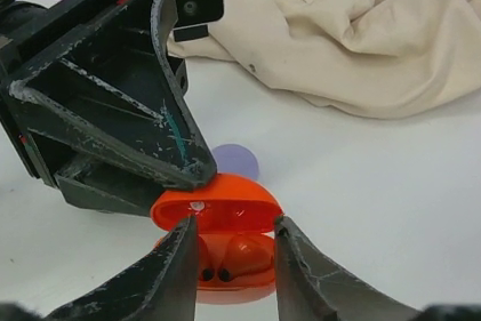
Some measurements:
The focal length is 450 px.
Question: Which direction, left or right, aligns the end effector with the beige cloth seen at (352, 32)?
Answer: right

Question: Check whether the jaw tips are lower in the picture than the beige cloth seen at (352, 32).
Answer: yes

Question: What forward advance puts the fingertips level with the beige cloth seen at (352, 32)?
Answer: 33 centimetres

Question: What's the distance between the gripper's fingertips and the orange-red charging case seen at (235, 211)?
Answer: 1 centimetre

